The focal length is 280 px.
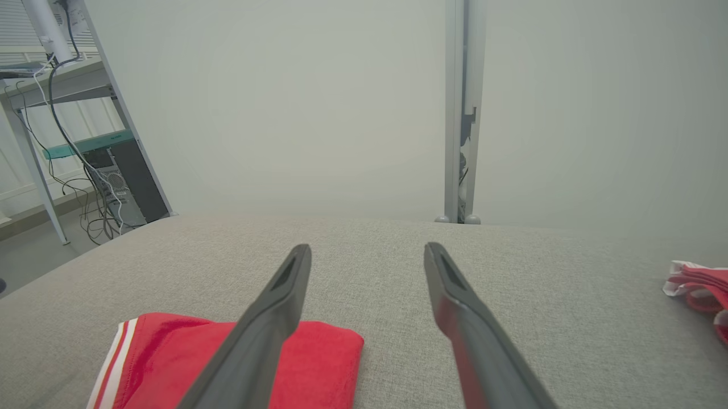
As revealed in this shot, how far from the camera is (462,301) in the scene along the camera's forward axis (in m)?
0.080

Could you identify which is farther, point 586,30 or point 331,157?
point 331,157

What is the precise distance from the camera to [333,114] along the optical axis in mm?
706

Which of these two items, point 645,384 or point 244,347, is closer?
point 244,347

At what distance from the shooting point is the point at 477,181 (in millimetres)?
686

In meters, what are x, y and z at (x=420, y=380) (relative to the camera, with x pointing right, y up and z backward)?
(0.042, -0.133, -0.207)

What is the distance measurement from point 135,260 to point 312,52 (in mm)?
557

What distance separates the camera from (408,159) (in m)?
0.700

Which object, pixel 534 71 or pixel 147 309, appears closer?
pixel 147 309

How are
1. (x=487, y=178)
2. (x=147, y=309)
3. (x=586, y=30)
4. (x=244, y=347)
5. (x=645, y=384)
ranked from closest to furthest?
(x=244, y=347)
(x=645, y=384)
(x=147, y=309)
(x=586, y=30)
(x=487, y=178)

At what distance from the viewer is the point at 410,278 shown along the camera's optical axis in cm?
31.5

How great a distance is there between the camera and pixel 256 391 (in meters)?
0.062

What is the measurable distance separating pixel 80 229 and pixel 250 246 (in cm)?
156.6

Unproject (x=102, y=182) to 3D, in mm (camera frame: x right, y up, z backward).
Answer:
(-1116, 86, -1155)

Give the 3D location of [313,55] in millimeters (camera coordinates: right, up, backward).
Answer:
(-119, 347, -658)

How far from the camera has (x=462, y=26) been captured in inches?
22.36

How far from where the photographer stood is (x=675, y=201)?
0.553 m

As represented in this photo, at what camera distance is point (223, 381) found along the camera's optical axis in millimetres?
57

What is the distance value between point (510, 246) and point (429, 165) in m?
0.363

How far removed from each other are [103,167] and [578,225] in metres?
1.694

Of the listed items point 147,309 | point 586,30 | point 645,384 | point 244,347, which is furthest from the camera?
point 586,30

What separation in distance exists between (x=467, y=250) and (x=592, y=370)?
0.176 meters

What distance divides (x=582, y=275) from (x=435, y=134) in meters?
0.441
